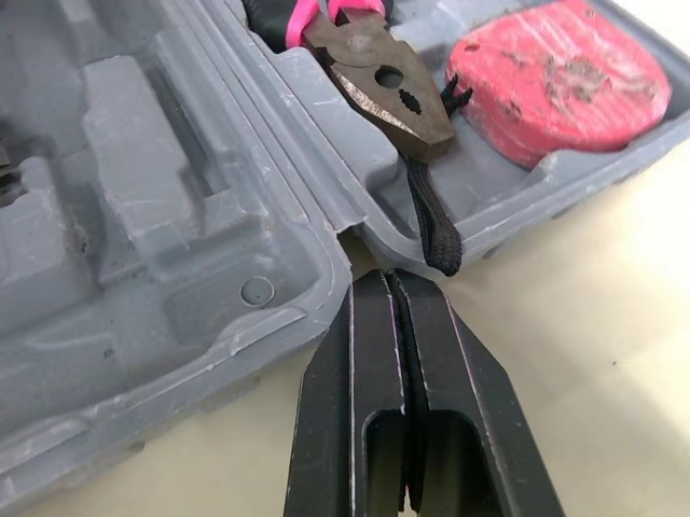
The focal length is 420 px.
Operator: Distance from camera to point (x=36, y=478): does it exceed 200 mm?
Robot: No.
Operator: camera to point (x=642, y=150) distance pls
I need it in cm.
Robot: 11.3 cm.
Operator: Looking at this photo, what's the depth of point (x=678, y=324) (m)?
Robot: 0.106 m.
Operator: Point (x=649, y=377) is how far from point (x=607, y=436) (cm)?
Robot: 1.9 cm.
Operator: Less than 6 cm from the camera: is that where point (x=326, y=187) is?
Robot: No.
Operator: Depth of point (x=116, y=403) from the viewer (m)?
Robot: 0.078 m.
